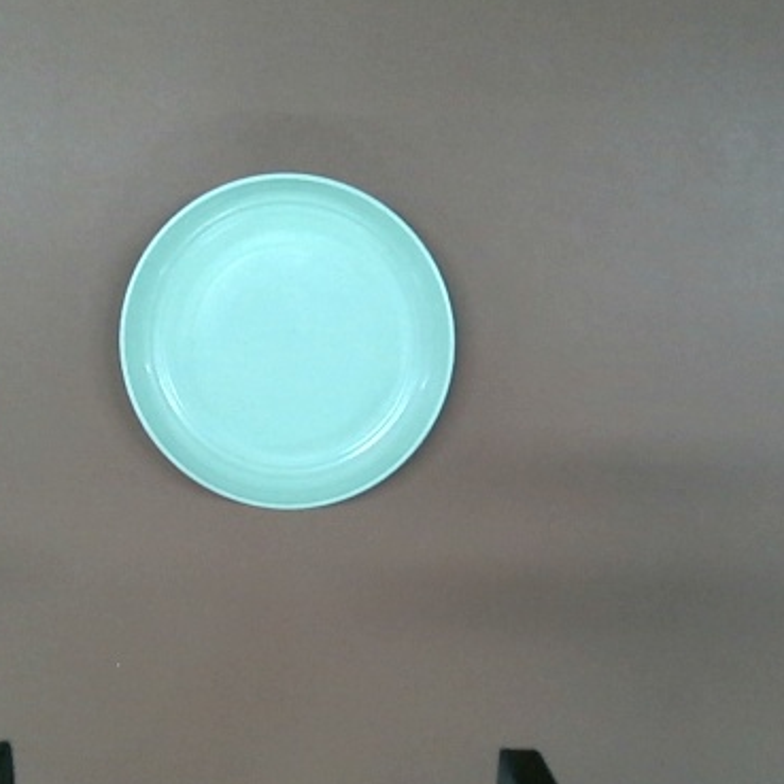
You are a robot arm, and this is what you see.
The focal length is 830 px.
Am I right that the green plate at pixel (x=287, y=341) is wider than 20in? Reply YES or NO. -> NO
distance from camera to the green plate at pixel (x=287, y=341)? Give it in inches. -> 20.0in
